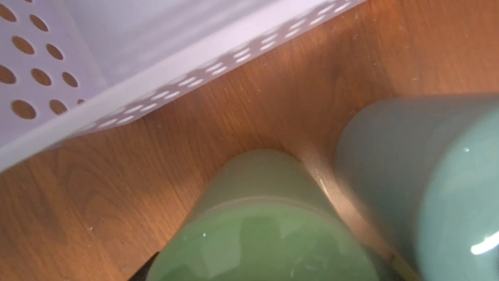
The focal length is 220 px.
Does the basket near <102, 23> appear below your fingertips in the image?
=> No.
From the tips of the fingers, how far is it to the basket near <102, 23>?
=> 15.9 centimeters.
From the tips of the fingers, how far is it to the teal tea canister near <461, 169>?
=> 7.7 centimeters.
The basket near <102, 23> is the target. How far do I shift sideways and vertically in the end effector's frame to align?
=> Left 10.2 centimeters, then up 8.4 centimeters.
